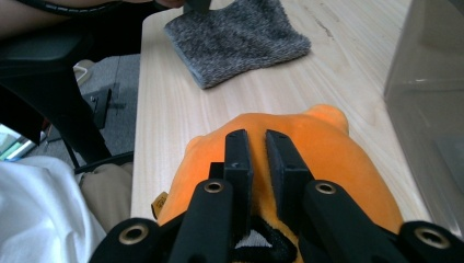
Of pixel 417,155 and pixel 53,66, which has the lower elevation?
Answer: pixel 417,155
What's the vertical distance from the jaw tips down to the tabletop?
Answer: 3.9 inches
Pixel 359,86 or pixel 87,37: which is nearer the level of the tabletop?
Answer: pixel 359,86
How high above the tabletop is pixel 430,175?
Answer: 0.9 inches
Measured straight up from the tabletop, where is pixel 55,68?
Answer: 1.5 inches
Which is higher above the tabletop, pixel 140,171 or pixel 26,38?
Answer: pixel 26,38
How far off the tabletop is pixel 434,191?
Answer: 0.7 inches
